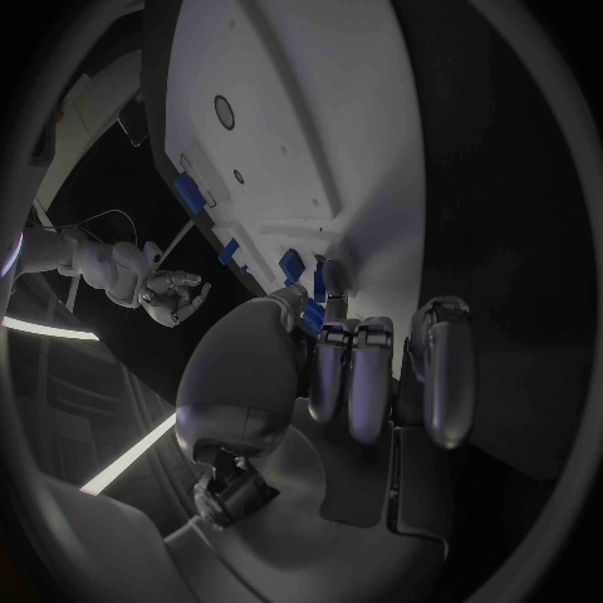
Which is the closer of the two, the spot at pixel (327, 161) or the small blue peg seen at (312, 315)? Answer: the spot at pixel (327, 161)
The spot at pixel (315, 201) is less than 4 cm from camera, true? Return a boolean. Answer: false
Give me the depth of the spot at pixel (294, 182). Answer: 9.5 cm
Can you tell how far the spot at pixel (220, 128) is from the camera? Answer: 9.6 cm
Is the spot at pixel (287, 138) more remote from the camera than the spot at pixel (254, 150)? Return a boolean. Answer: false
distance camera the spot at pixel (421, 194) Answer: 6.0 cm
